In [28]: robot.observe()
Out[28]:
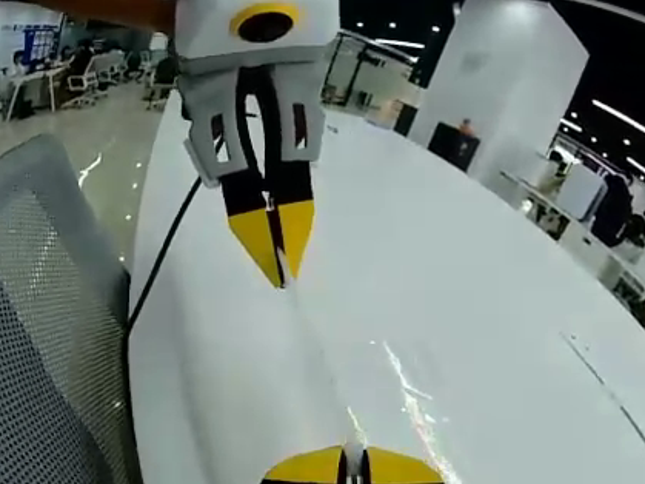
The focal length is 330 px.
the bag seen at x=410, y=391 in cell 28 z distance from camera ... 25.5 centimeters
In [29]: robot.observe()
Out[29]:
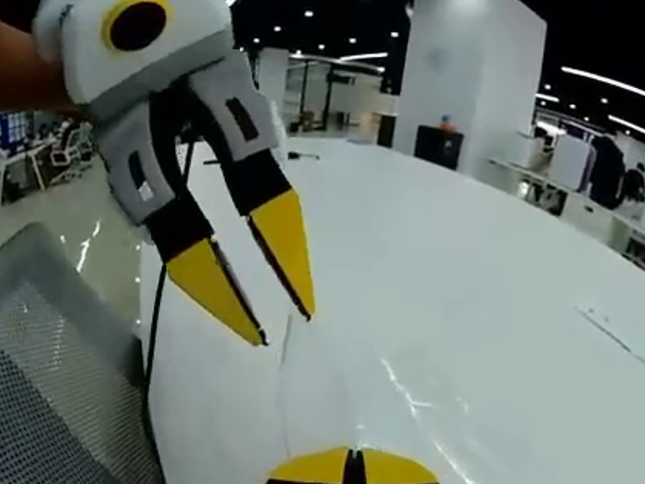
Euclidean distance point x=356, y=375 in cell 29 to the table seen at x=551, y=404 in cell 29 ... 20.6 centimeters
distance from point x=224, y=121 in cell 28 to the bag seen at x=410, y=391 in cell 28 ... 25.3 centimeters
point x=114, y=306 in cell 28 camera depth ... 24.3 centimeters
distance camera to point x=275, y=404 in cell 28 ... 21.4 centimeters
